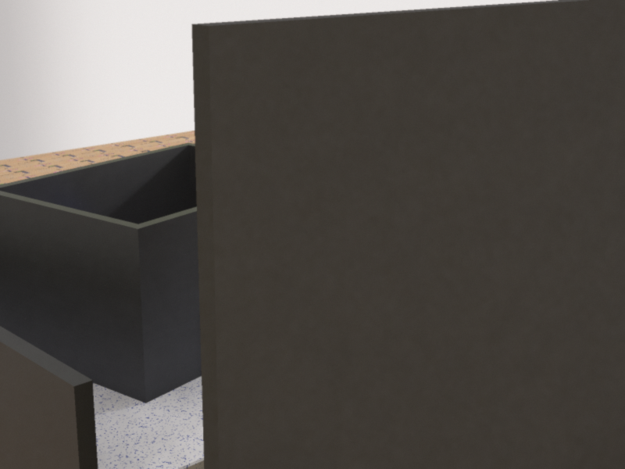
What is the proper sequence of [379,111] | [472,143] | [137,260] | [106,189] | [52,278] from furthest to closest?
[106,189]
[52,278]
[137,260]
[472,143]
[379,111]

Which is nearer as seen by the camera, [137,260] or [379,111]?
[379,111]

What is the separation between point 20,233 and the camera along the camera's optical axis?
1271 mm

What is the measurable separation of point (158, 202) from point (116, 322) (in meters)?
0.400

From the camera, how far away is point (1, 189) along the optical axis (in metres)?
1.317

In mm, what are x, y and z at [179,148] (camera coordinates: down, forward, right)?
(-137, 1579, -213)

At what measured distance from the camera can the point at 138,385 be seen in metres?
1.198

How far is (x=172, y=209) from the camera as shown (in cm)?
159.0

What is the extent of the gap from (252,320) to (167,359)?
0.456m

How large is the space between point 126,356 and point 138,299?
0.083m

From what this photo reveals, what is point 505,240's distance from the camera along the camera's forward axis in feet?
3.318

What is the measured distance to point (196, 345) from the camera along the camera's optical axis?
4.114ft

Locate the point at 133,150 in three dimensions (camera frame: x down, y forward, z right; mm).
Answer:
(-538, 6338, -1149)

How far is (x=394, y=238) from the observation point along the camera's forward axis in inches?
34.93

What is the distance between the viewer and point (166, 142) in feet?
21.610

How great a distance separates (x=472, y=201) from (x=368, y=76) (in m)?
0.201

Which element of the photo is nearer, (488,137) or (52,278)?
(488,137)

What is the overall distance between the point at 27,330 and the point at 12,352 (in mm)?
314

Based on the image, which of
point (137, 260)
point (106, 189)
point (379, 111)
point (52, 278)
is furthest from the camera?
point (106, 189)

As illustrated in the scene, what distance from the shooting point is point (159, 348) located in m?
1.200

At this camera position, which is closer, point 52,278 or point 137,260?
point 137,260

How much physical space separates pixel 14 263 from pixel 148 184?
0.990 ft

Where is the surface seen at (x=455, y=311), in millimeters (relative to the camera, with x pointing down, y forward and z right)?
(76, 977, 142)
